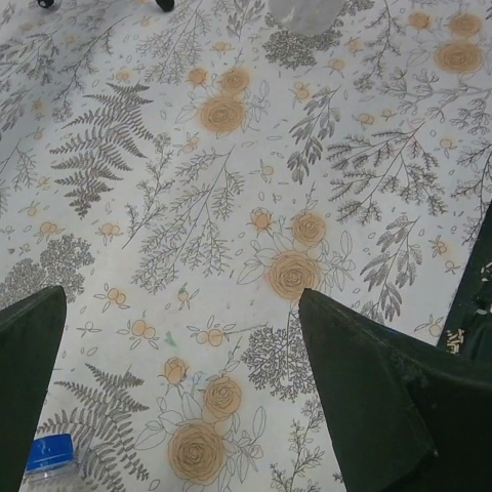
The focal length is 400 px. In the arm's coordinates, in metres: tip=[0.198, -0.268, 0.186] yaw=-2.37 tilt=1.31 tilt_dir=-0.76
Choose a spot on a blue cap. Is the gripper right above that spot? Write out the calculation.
Blue cap: pixel (52, 450)
Spot straight below the gripper: (218, 365)
Offset right in the image ~ -0.104 m
Offset up in the image ~ -0.057 m
Image right, in the arm's axes = (cos(yaw), sin(yaw)) = (cos(-2.37), sin(-2.37)) = (-0.717, -0.697)
Image up, in the arm's axes = (-sin(yaw), cos(yaw)) = (0.697, -0.717)
Move = offset right * image right + offset up * image up = -0.104 * (-0.717, -0.697) + (-0.057) * (0.697, -0.717) = (0.035, 0.113) m
New position = tip + move = (0.198, -0.268) + (0.035, 0.113) = (0.233, -0.155) m
Distance to move = sqrt(0.035**2 + 0.113**2) = 0.118 m
Lined up (within 0.02 m)? 0.118 >= 0.02, so no
